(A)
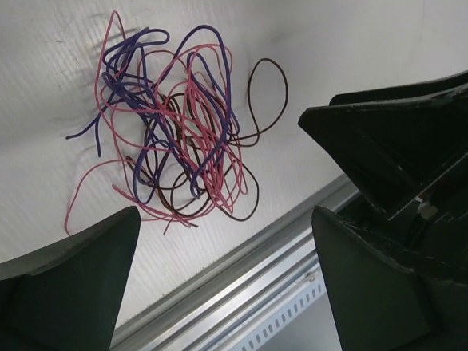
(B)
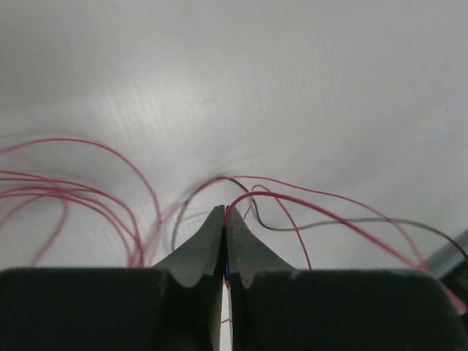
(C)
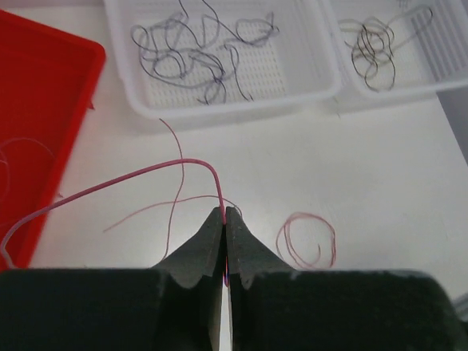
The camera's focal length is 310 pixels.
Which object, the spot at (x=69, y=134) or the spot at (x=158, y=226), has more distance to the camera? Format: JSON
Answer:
{"value": "spot at (x=158, y=226)"}
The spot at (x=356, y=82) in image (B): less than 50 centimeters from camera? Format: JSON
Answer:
{"value": true}
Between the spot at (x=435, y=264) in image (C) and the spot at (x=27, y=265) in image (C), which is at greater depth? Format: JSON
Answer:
{"value": "spot at (x=435, y=264) in image (C)"}
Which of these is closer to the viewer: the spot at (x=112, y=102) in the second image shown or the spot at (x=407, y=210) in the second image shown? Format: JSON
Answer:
{"value": "spot at (x=112, y=102) in the second image shown"}
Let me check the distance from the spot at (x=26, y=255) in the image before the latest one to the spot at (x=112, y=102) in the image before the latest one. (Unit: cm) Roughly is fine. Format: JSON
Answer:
{"value_cm": 11}
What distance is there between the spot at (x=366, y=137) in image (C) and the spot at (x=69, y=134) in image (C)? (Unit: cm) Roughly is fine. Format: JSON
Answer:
{"value_cm": 54}
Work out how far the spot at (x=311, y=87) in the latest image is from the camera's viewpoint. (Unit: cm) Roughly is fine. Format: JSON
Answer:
{"value_cm": 56}
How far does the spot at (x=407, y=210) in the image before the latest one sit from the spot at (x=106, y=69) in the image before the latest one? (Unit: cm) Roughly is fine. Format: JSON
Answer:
{"value_cm": 34}
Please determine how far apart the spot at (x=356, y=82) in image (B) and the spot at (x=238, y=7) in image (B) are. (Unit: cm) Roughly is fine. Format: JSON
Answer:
{"value_cm": 13}
